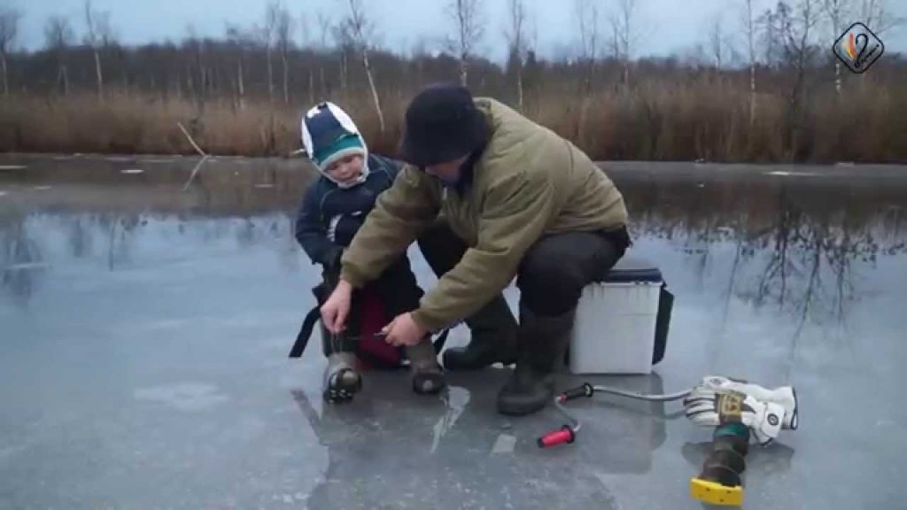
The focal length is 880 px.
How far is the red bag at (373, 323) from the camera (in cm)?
316.2
